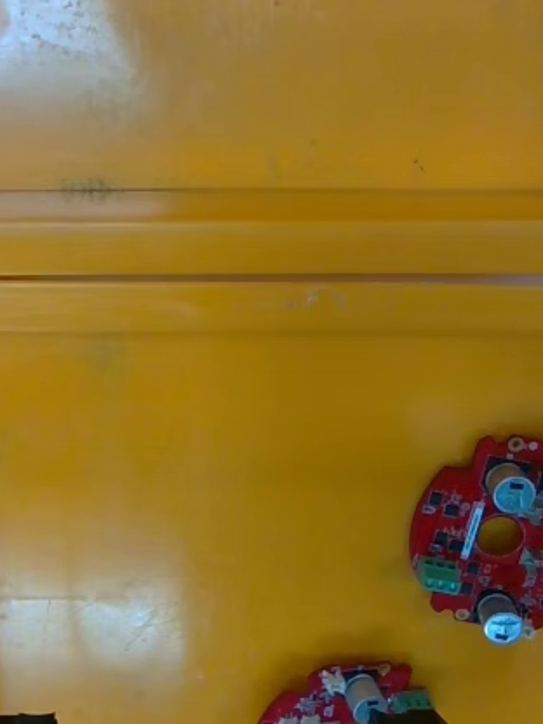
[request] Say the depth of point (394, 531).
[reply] 11.9in.
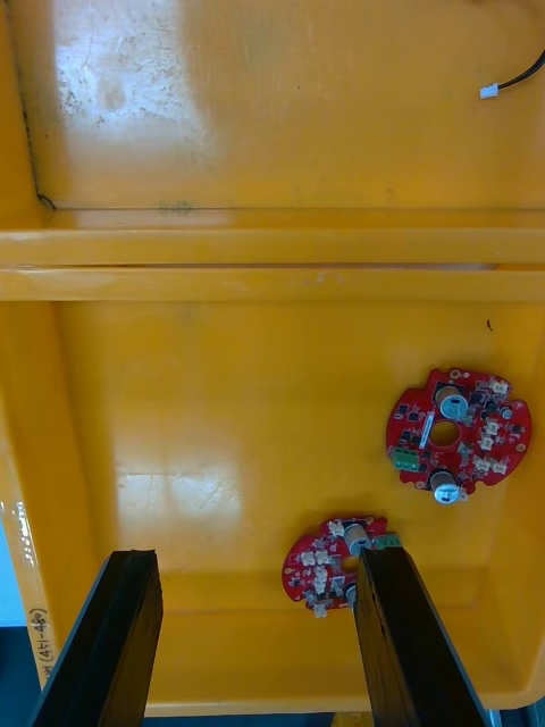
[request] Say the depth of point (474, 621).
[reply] 14.0in.
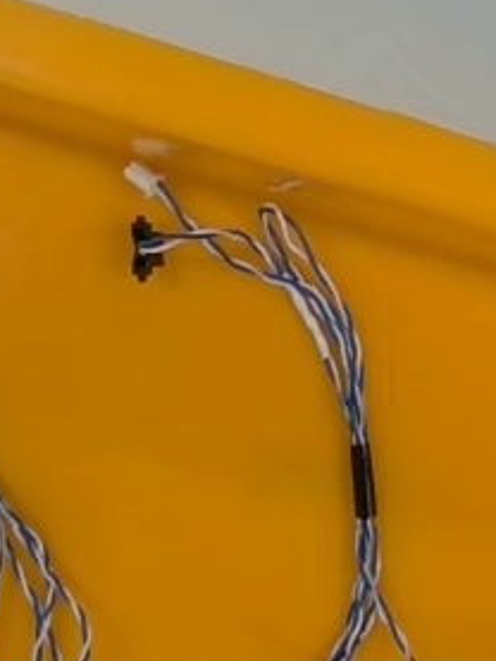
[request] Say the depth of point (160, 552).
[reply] 9.7in.
